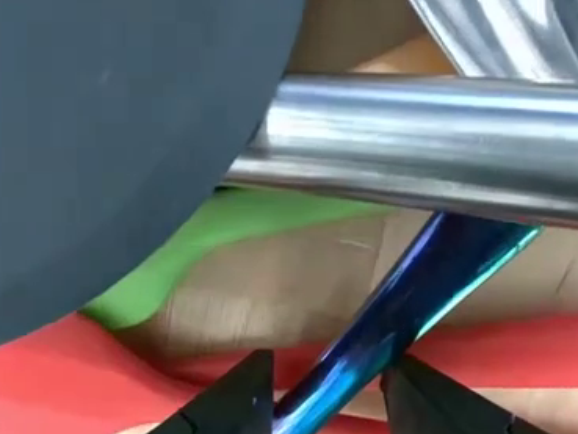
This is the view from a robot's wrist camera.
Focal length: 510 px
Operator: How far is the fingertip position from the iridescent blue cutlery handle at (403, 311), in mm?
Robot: ~27 millimeters
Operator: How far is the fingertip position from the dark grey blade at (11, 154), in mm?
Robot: ~74 millimeters
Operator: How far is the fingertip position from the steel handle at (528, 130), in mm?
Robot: ~67 millimeters
